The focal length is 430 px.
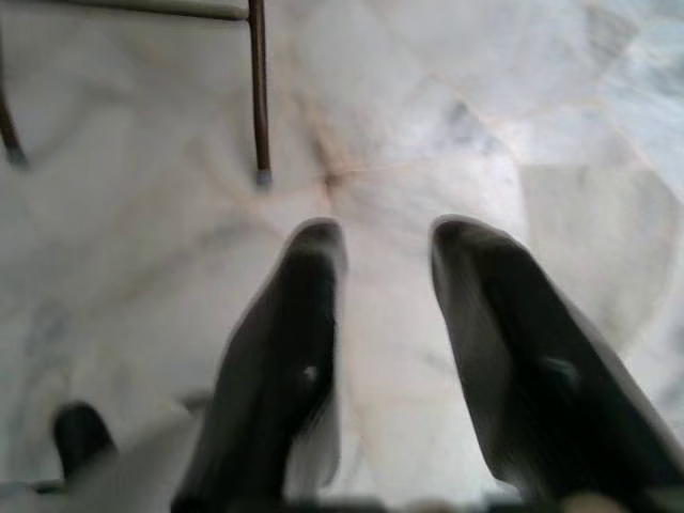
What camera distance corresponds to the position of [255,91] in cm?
62.7

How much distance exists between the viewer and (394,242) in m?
0.68

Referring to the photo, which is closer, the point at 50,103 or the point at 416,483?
the point at 416,483

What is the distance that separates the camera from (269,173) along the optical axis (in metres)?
0.69

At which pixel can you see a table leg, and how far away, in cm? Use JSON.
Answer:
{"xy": [259, 90], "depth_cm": 62.3}

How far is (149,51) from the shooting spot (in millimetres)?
824

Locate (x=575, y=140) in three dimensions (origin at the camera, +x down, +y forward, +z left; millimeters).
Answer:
(-188, 708, -392)

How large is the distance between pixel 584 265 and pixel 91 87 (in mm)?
937

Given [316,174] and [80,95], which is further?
[80,95]

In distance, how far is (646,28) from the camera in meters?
0.76

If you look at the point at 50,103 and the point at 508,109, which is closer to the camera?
the point at 508,109

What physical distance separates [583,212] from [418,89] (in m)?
0.34

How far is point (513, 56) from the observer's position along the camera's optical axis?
74.1 centimetres

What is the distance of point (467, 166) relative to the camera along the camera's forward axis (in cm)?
70.1

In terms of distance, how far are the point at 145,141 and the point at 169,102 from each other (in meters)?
0.09

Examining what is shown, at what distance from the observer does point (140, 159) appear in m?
0.79

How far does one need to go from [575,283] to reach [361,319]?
1.116ft

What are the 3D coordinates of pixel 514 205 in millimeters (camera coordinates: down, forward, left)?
(-78, 690, -283)
